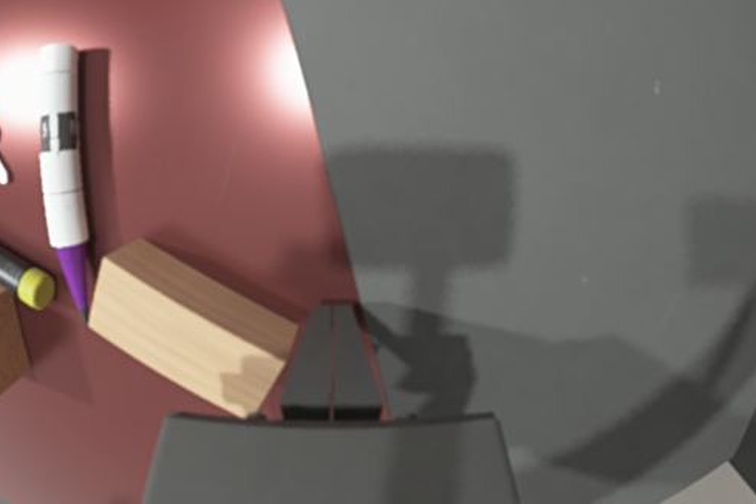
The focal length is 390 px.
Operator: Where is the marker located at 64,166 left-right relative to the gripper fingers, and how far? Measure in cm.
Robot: 10.2 cm left
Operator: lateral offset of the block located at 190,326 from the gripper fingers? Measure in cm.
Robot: 4.6 cm left
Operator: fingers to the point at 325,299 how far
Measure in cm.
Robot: 1.0 cm
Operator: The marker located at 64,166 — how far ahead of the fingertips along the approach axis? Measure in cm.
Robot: 2.2 cm
